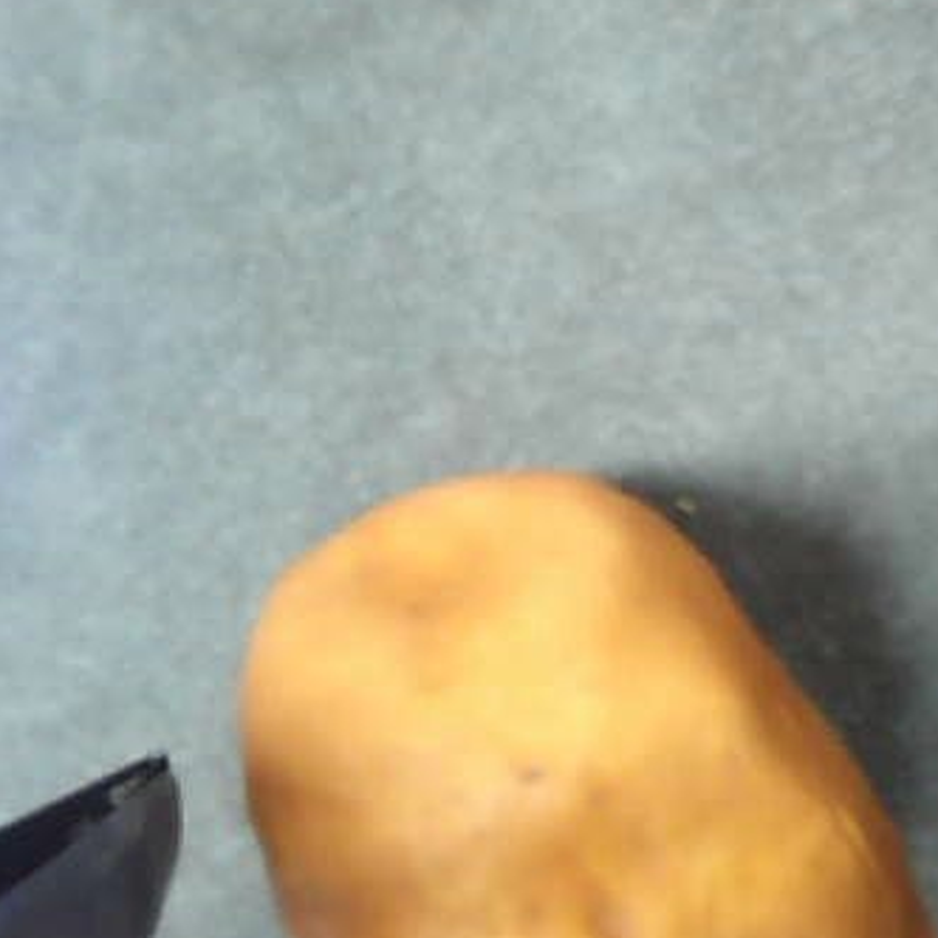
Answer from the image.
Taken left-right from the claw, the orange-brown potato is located 4 millimeters left.
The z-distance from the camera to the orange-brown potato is 104 millimeters.
